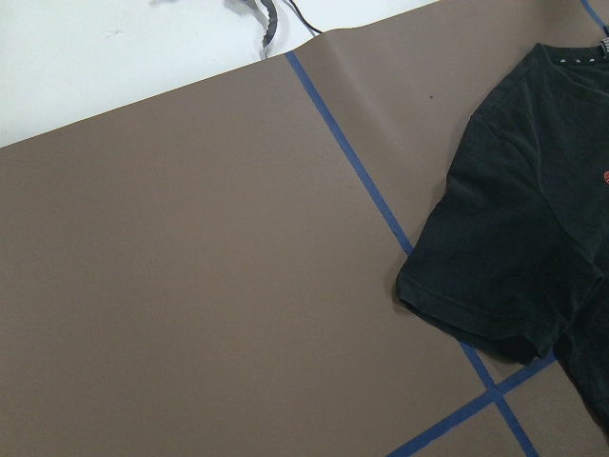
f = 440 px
(1) Estimate depth: the spot at <47, 135>. Report lengths in mm.
Solution: I'd say 425 millimetres.
(2) Compare the depth of the spot at <171, 412> and the spot at <593, 309>. Which is farther?
Solution: The spot at <593, 309> is deeper.
(3) How far does the camera sit from the spot at <363, 139>? Report lengths in mm.
Solution: About 461 millimetres from the camera.
(4) Please estimate how far the spot at <47, 135> lies from the spot at <171, 412>. Report lengths in mm.
Solution: I get 285 millimetres.
